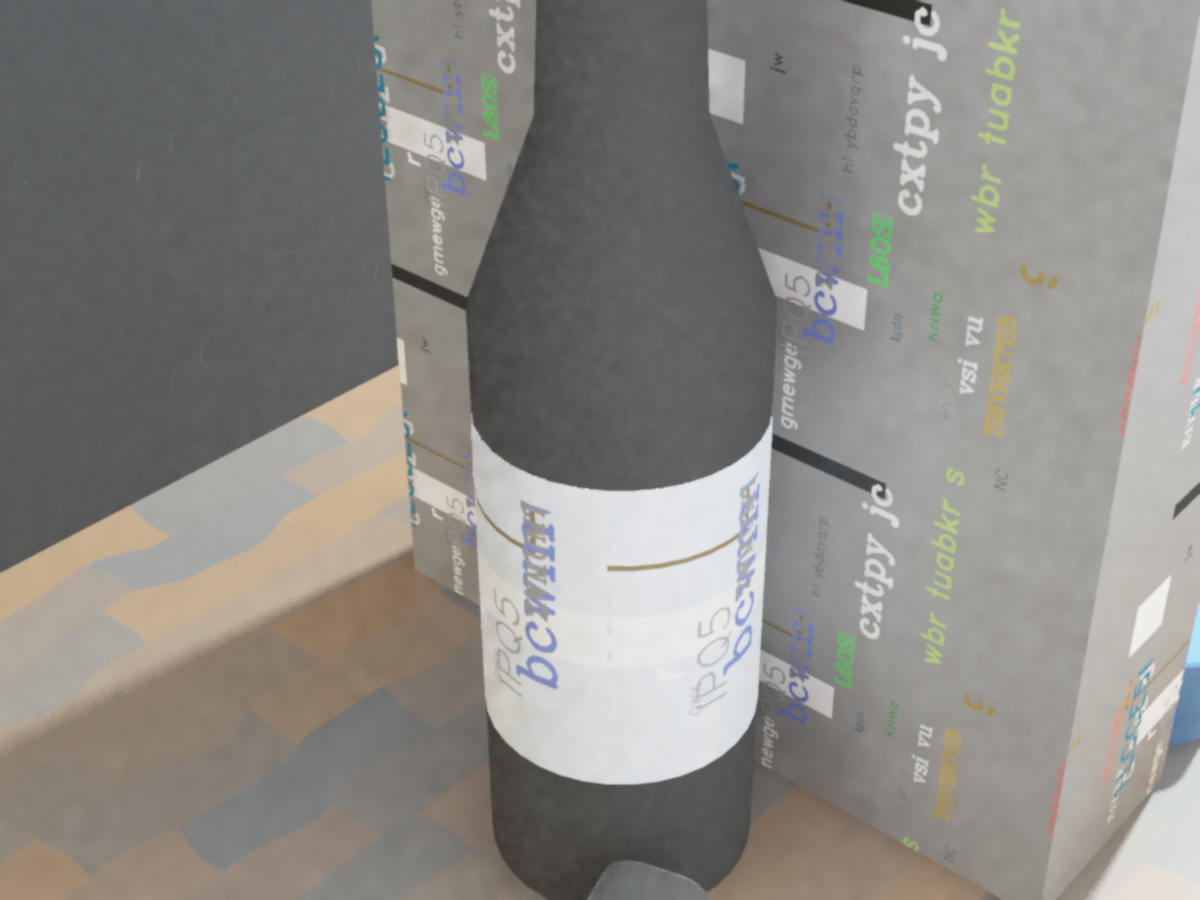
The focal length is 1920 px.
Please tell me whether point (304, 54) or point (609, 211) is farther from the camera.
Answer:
For point (304, 54) versus point (609, 211), the deeper object is point (304, 54).
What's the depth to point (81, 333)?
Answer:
The camera sees point (81, 333) at a depth of 515 millimetres.
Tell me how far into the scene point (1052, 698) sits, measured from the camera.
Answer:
From where the picture was taken, point (1052, 698) is about 389 millimetres away.
